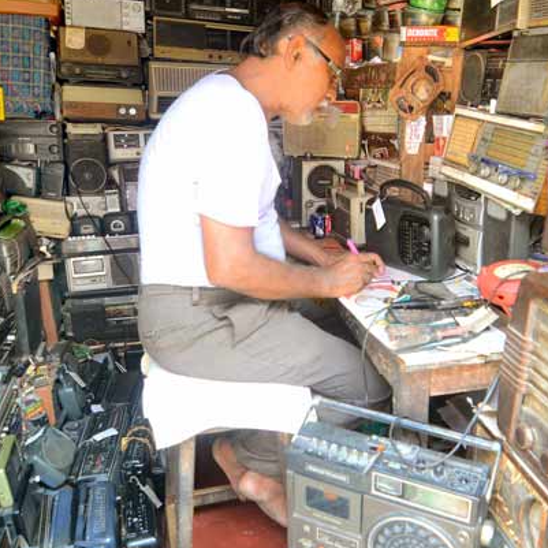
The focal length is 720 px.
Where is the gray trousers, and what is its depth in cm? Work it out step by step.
Location: (256, 353)
Edge pixels: (138, 309), (387, 399)
Size in the image = √((387 − 138)² + (399 − 309)²) = 265 px
Physical size ≈ 61.1 cm
Distance = focal length × physical size / size in the image = 720 × 61.1 / 265 = 166.0 cm
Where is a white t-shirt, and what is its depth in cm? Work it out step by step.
Location: (205, 181)
Edge pixels: (172, 282), (235, 79)
Size in the image = √((235 − 172)² + (282 − 79)²) = 213 px
Physical size ≈ 47.6 cm
Distance = focal length × physical size / size in the image = 720 × 47.6 / 213 = 160.9 cm
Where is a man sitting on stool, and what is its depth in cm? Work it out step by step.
Location: (248, 245)
Edge pixels: (248, 40), (252, 499)
Size in the image = √((252 − 248)² + (499 − 40)²) = 459 px
Physical size ≈ 105.3 cm
Distance = focal length × physical size / size in the image = 720 × 105.3 / 459 = 165.2 cm
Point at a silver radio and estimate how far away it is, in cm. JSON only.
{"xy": [390, 514], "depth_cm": 121.2}
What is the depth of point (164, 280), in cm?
165.1
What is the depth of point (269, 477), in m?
1.838
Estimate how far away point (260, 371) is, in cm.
163.1
